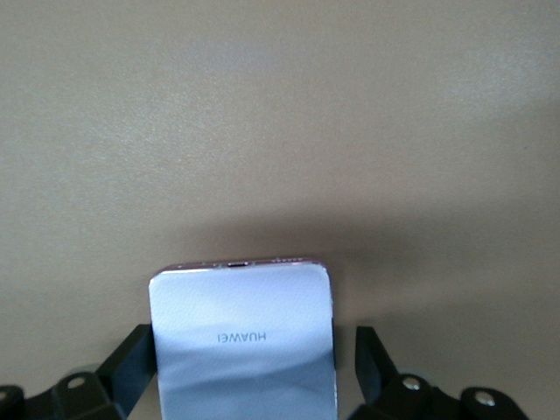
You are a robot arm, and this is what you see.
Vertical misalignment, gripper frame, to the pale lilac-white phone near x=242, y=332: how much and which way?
0.015 m up
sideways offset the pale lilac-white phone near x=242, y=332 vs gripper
0.005 m left
